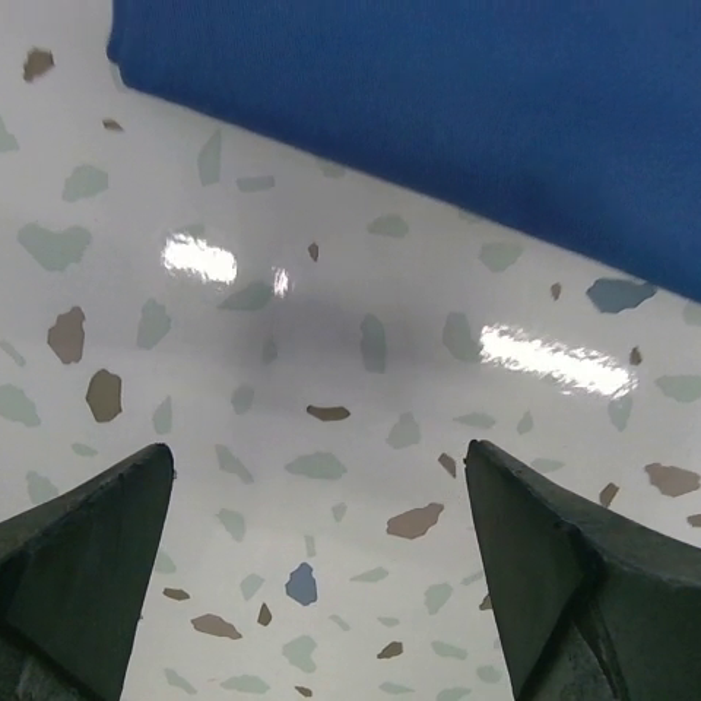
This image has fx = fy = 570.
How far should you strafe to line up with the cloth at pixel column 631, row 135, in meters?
Right: 0.080 m.
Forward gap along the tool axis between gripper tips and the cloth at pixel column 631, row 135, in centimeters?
5.6 cm.
